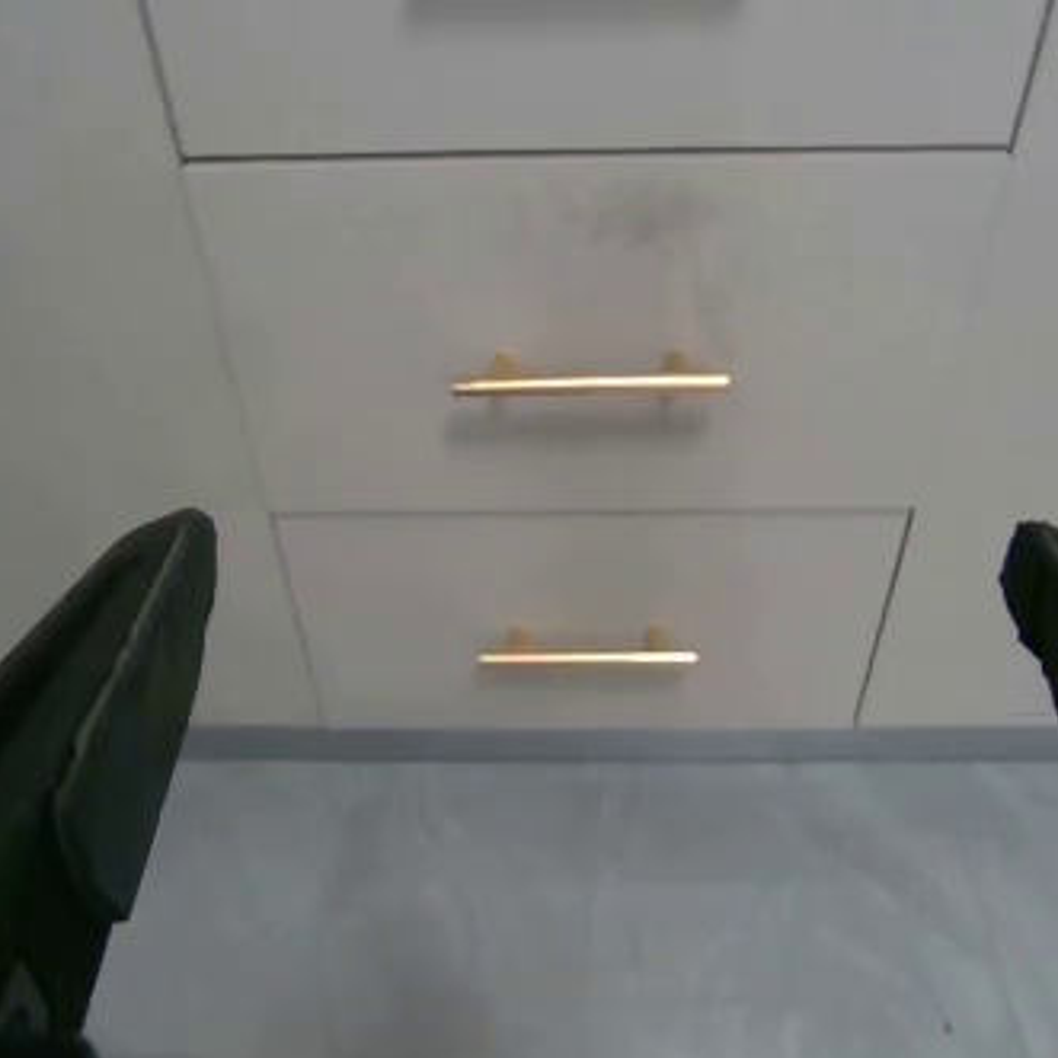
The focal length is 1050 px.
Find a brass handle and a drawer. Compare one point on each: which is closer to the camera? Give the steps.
Brass handle: pixel (679, 381), depth ≈ 54.4 cm
Drawer: pixel (413, 586), depth ≈ 66.9 cm
Comparison: 54.4 < 66.9
Answer: brass handle
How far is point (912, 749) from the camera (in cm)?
84.0
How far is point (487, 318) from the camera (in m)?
0.536
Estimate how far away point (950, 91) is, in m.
0.454
